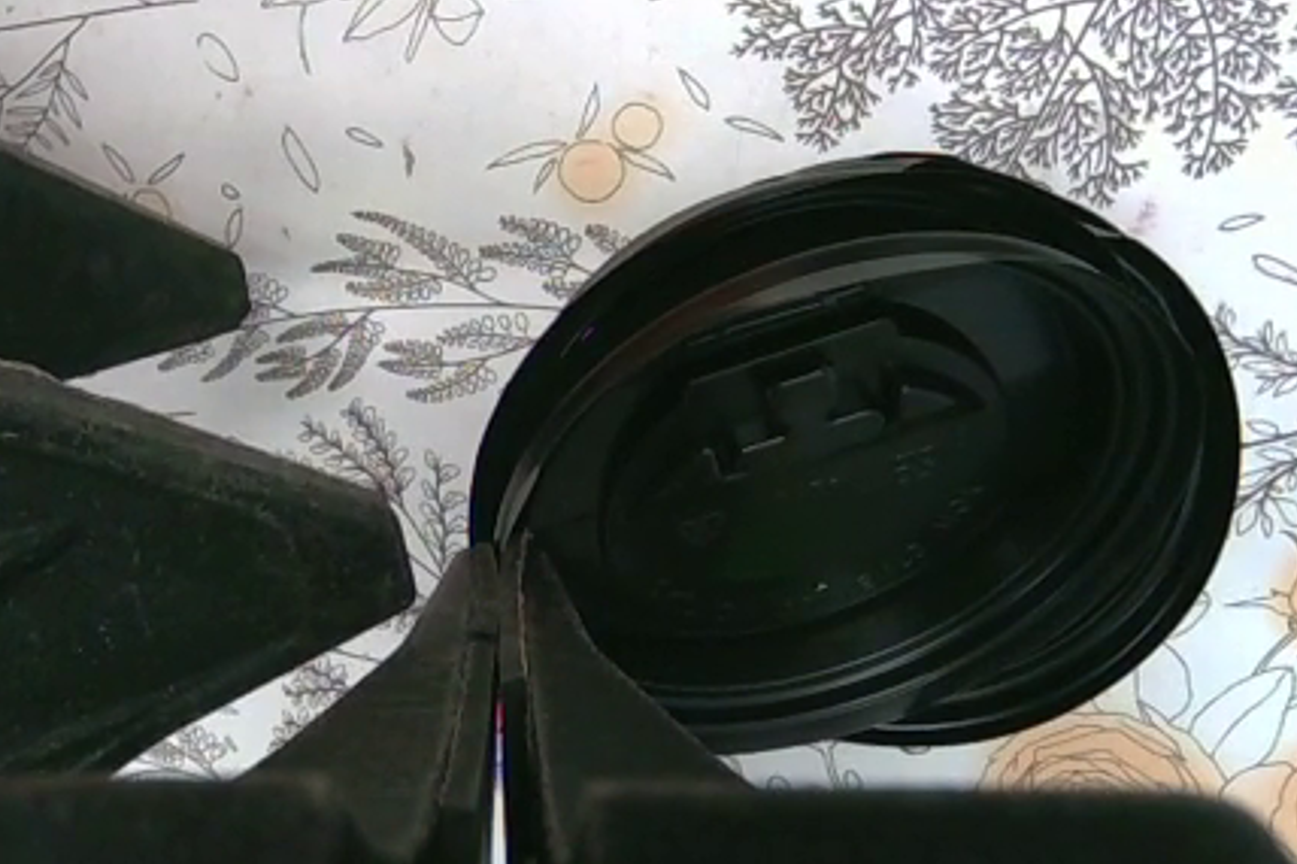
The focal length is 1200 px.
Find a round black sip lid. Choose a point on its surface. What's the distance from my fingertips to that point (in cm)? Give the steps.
Where the fingertips would meet: at (502, 573), depth ≈ 14.9 cm
Round black sip lid: at (865, 459), depth ≈ 17.2 cm
Forward = object depth - fingertip depth = 17.2 - 14.9 = 2.3 cm
Right of the fingertips ≈ 5.2 cm
Down from the fingertips ≈ -1.3 cm
Straight-line distance = sqrt(forward^2 + right^2 + down^2) = sqrt(2.3^2 + 5.2^2 + (-1.3)^2) = 5.8 cm
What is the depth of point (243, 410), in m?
0.238
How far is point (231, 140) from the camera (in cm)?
22.5
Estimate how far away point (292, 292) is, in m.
0.229
